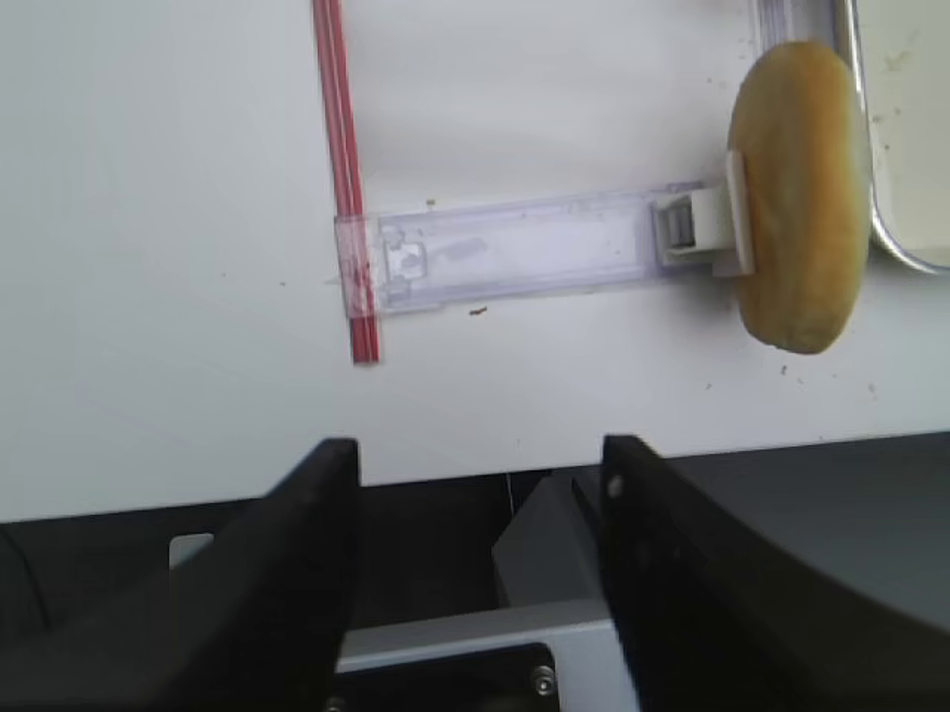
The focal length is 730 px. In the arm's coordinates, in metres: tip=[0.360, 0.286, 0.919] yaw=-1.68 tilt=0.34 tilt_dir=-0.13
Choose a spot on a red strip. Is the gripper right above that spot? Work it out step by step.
Red strip: pixel (364, 333)
Spot straight below the gripper: (472, 380)
Offset right in the image ≈ -0.042 m
Offset up in the image ≈ 0.019 m
Image right, in the arm's axes = (cos(yaw), sin(yaw)) = (cos(-1.68), sin(-1.68)) = (-0.109, -0.994)
Image up, in the arm's axes = (-sin(yaw), cos(yaw)) = (0.994, -0.109)
Move = offset right × image right + offset up × image up = -0.042 × (-0.109, -0.994) + 0.019 × (0.994, -0.109) = (0.023, 0.040) m
New position = tip + move = (0.360, 0.286) + (0.023, 0.040) = (0.383, 0.326) m
Distance to move = √(0.023² + 0.040²) = 0.046 m
Lined up (within 0.02 m)? 0.046 ≥ 0.02, so no
